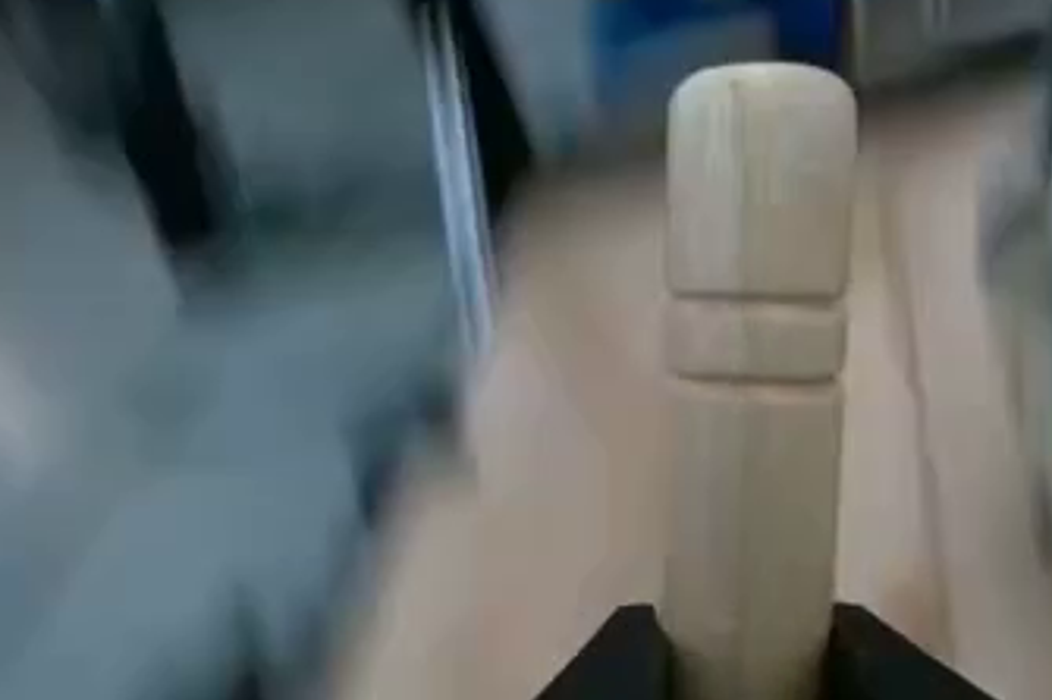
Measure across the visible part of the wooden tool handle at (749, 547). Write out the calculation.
Real size ~ 1.5 cm
Edges: (671, 546), (834, 549)
Apparent size = sqrt((834 - 671)**2 + (549 - 546)**2) = 163 px
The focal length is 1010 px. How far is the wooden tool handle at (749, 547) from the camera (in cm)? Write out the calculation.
Depth = focal length * real size / apparent size = 1010 * 1.5 / 163 = 9.3 cm
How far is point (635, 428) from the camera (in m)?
0.446
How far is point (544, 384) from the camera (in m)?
0.493
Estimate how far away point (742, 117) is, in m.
0.085
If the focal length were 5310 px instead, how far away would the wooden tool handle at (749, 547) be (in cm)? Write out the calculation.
Depth = focal length * real size / apparent size = 5310 * 1.5 / 163 = 48.9 cm
